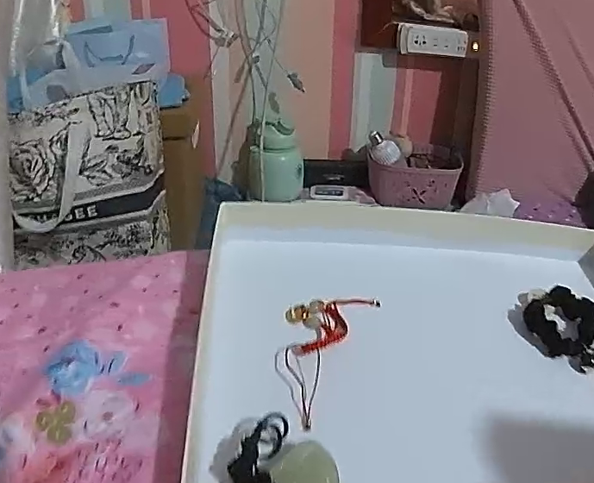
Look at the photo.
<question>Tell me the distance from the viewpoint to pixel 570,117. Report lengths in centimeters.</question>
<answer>102.9</answer>
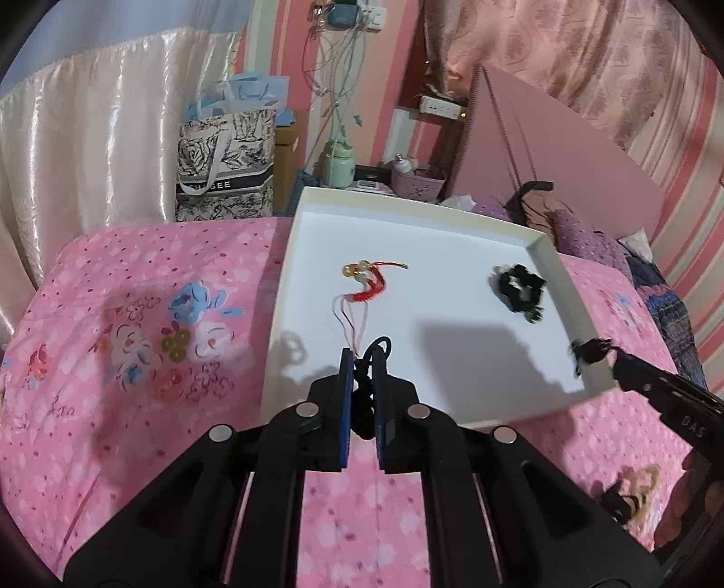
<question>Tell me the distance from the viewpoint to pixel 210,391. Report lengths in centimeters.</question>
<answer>16.4</answer>
